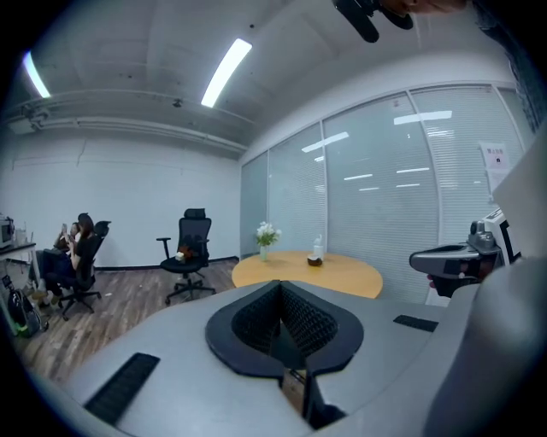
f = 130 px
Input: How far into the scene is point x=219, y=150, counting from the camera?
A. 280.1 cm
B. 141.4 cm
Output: A
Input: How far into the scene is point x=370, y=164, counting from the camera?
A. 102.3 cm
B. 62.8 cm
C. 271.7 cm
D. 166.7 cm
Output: A
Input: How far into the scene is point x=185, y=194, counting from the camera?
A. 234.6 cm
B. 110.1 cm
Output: A
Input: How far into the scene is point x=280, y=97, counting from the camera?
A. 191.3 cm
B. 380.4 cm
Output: A
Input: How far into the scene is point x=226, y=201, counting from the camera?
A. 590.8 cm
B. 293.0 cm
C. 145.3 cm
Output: B
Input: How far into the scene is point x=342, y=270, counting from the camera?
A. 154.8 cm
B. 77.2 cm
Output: B
